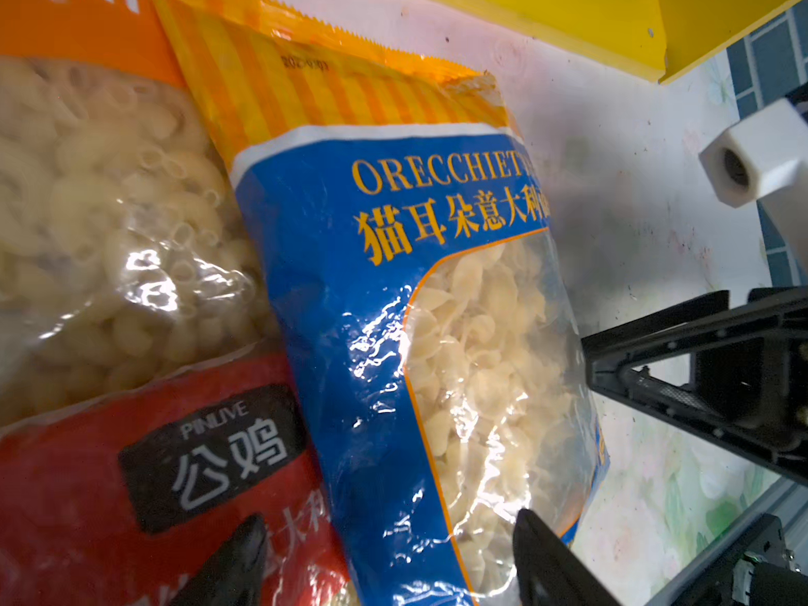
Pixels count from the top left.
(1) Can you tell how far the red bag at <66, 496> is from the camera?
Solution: 87 millimetres from the camera.
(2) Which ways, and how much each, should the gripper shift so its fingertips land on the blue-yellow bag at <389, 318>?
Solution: Shift 2 millimetres to the right, 41 millimetres up and 36 millimetres forward.
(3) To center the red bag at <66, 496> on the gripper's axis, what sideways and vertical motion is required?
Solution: Go 80 millimetres to the left and 13 millimetres up.
